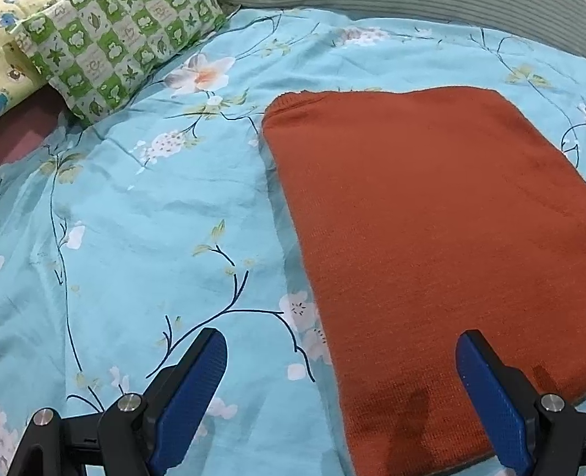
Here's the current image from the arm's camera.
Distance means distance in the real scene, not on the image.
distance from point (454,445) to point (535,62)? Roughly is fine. 22 in
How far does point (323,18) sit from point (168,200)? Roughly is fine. 16 in
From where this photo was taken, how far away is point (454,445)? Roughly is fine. 5 in
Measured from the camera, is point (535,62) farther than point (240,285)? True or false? True
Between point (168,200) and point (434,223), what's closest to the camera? Point (434,223)
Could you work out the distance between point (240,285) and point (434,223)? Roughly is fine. 6 in
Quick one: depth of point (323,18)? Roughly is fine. 19 in
